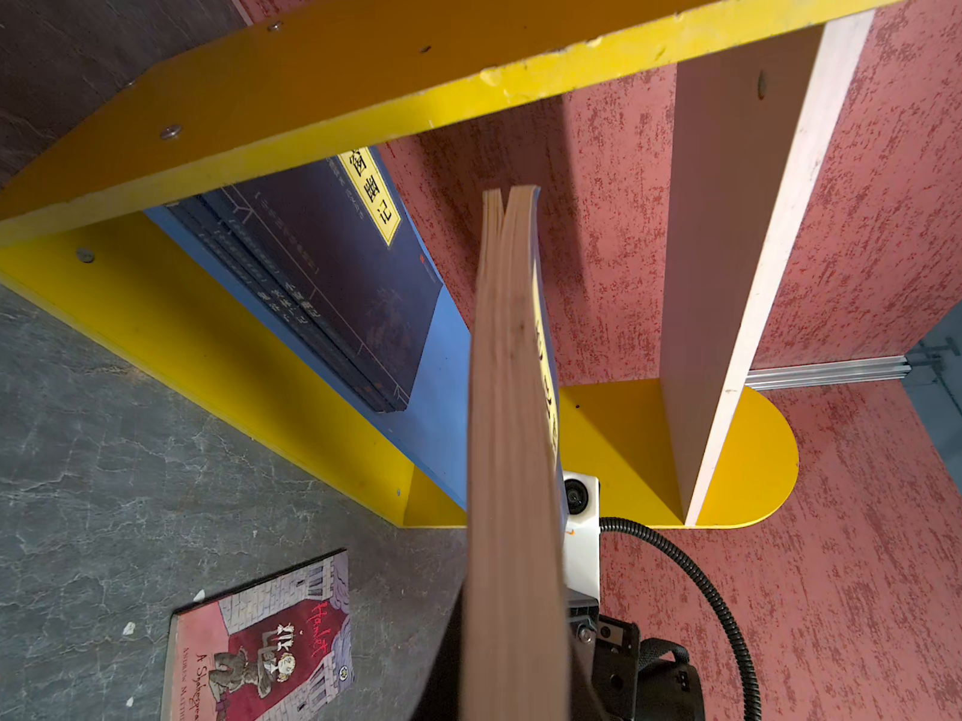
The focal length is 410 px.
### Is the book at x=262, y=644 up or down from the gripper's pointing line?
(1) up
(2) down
2

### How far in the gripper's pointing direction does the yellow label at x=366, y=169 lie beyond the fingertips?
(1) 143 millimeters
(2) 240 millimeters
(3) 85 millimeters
2

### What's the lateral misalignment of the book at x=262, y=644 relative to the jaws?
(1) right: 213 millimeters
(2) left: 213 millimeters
2

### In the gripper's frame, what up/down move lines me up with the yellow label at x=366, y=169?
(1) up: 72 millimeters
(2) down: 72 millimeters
1

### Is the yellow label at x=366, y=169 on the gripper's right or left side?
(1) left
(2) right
1

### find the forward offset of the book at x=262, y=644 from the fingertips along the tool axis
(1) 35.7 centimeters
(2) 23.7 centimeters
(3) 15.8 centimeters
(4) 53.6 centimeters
3

